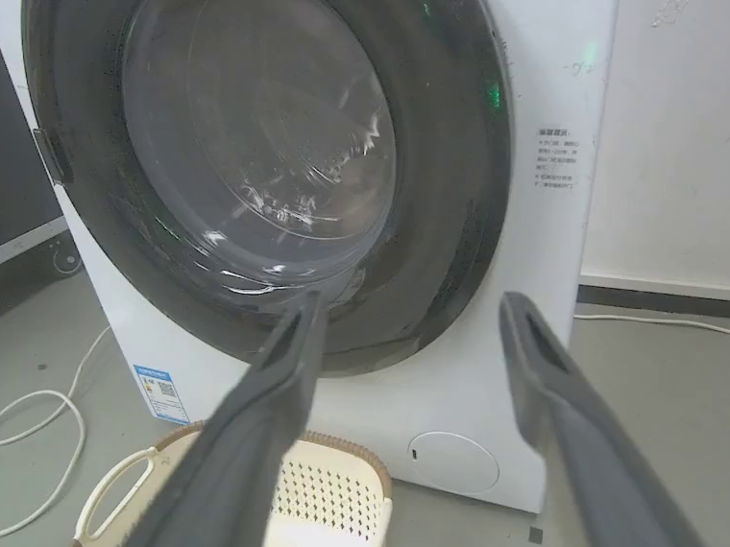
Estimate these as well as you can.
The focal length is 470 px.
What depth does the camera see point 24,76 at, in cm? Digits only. 52.6
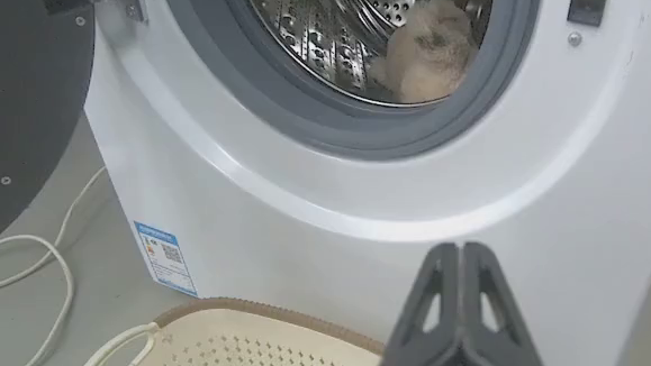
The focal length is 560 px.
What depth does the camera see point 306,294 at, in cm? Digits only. 65.3
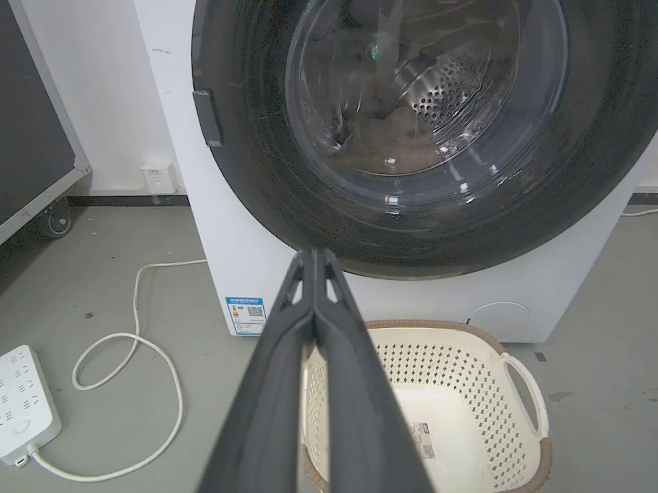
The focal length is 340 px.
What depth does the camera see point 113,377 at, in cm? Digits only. 64.8
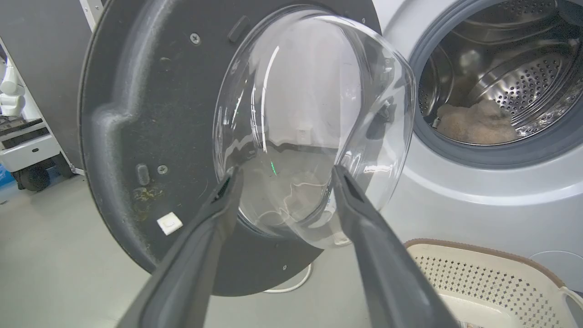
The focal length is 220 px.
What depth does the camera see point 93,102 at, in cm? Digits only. 15.3
